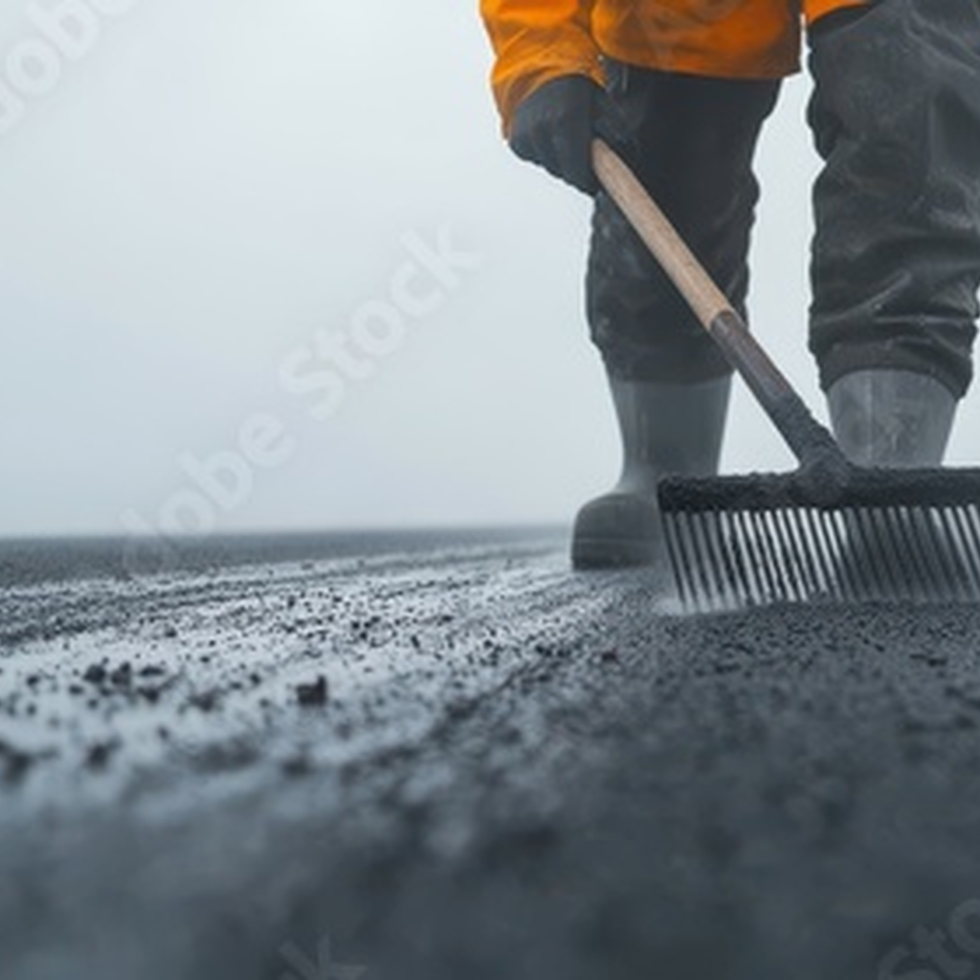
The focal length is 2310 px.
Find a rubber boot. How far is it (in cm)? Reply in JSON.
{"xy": [645, 463], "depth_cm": 383.1}
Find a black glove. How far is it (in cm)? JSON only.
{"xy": [561, 127], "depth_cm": 332.7}
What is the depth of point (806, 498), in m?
2.814
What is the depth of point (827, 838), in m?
1.920
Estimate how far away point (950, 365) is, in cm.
310.3
